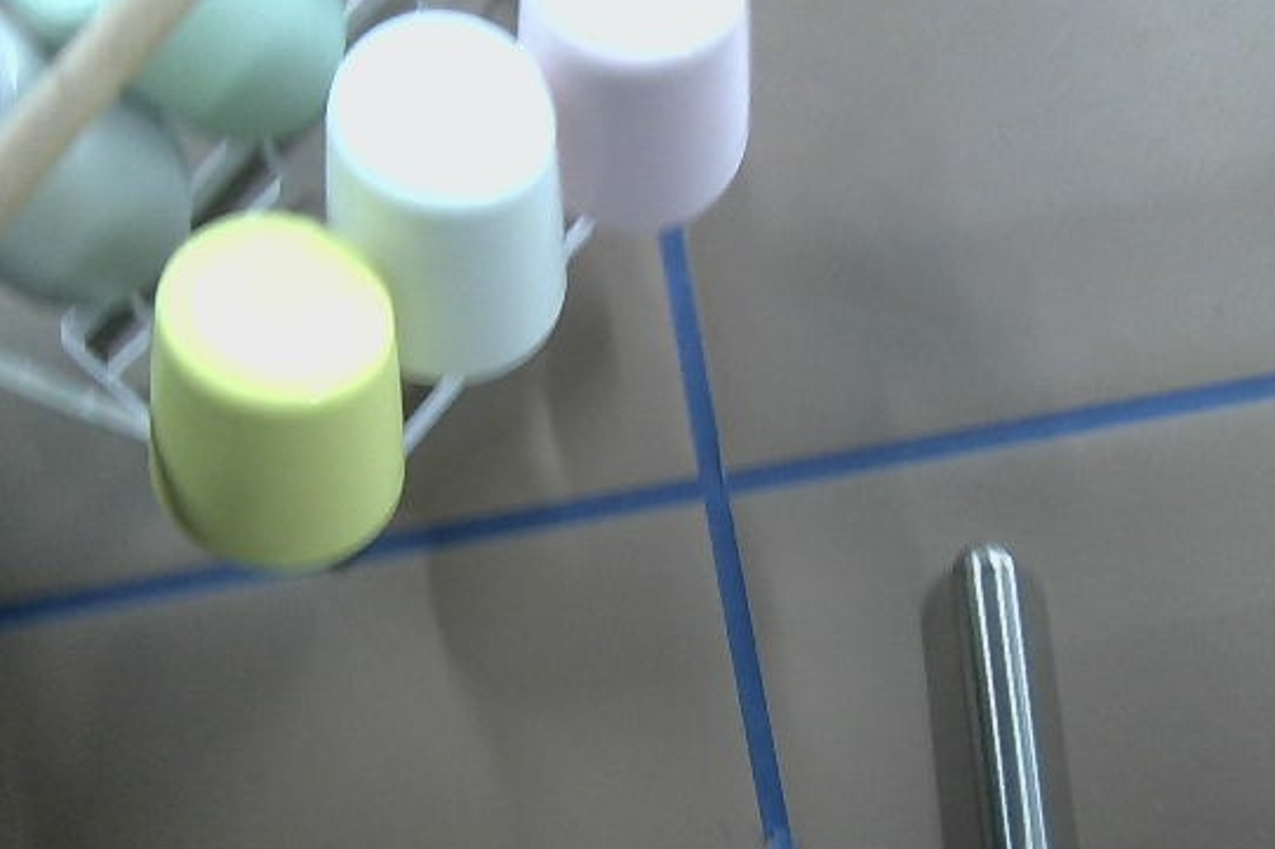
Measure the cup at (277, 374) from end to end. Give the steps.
Physical span ≈ 10.2 cm
Opposite edges: (277, 212), (277, 570)
Span in the image = 570 − 212 = 358 px
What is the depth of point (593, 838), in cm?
40.5
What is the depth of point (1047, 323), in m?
0.42
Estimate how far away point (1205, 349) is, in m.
0.42
